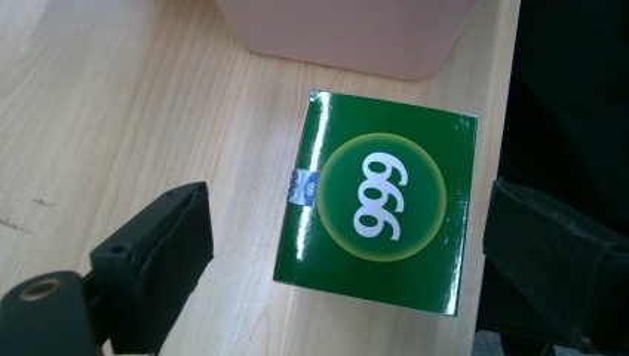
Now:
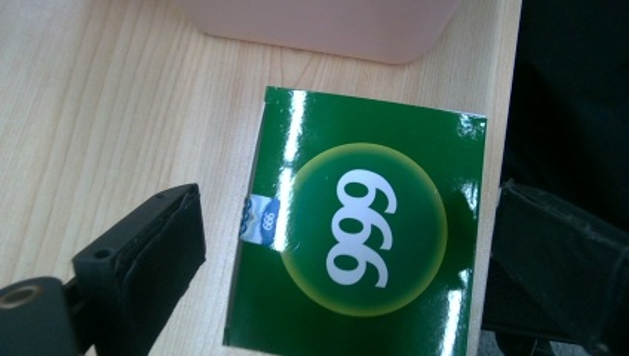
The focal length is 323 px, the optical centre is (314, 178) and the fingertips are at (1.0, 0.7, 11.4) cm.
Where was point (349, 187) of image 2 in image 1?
[371, 165]
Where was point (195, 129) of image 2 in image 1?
[239, 129]
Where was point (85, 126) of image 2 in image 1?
[149, 125]
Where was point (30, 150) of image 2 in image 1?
[104, 143]
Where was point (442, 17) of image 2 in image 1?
[447, 41]
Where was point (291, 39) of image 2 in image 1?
[322, 57]
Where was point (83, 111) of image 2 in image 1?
[148, 113]
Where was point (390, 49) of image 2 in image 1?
[405, 65]
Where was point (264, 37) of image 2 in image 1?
[300, 54]
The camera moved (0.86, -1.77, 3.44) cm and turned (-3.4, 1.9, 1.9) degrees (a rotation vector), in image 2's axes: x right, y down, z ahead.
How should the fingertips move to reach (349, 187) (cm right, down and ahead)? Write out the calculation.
Same point in image 1: (371, 165)
Lens distortion: small
With the camera's turn undone = (371, 165) rotated by (3.4, -1.9, -1.9) degrees = (359, 144)
Shift in y = 144 - 187 = -43 px
Pixels from centre = 144 - 178 = -34 px
Depth = (focal length * move down - pixels from centre * move ahead) / shift = (323 * (-1.77) - (-34) * 3.44) / (-43) = (-571.71 - (-116.96)) / (-43) = -454.75 / (-43) = 10.6 cm
Right of the camera = (x - centre x) * depth / focal length = (349 - 314) * 10.6 / 323 = 1.1 cm
Down from the camera = (y - centre y) * depth / focal length = (187 - 178) * 10.6 / 323 = 0.3 cm
Offset = (right, down, depth) - fingertips = (1.1, 0.3, 10.6) - (1.0, 0.7, 11.4) = (0.1, -0.4, -0.8) cm
Between the fingers? yes
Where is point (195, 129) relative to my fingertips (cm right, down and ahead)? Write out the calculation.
Same point in image 1: (239, 129)
Lens distortion: small
With the camera's turn undone = (239, 129) rotated by (3.4, -1.9, -1.9) degrees = (225, 111)
Shift in x = 225 - 195 = 30 px
Pixels from centre = 225 - 314 = -89 px
Depth = (focal length * move right - pixels from centre * move ahead) / shift = (323 * 0.86 - (-89) * 3.44) / 30 = (277.78 - (-306.16)) / 30 = 583.94 / 30 = 19.5 cm
Right of the camera = (x - centre x) * depth / focal length = (195 - 314) * 19.5 / 323 = -7.2 cm
Down from the camera = (y - centre y) * depth / focal length = (129 - 178) * 19.5 / 323 = -3.0 cm
Offset = (right, down, depth) - fingertips = (-7.2, -3.0, 19.5) - (1.0, 0.7, 11.4) = (-8.2, -3.7, 8.1) cm
Between the fingers? no
